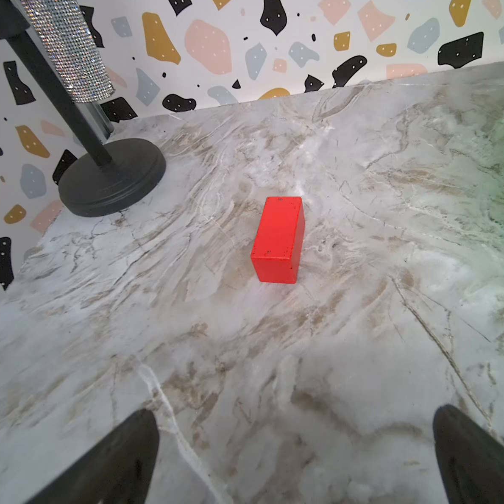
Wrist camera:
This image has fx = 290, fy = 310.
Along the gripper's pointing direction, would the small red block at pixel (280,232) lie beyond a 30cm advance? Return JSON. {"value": false}
